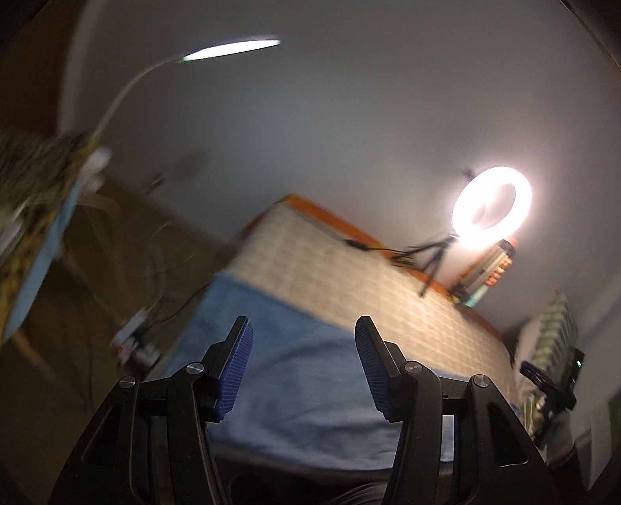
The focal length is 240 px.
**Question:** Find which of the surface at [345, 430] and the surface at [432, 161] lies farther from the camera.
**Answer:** The surface at [432, 161].

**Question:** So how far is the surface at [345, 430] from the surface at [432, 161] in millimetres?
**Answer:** 640 mm.

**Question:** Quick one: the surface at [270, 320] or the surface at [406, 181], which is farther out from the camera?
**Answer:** The surface at [406, 181].

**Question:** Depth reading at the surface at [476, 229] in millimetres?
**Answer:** 580 mm.

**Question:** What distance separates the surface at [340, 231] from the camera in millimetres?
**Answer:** 650 mm.

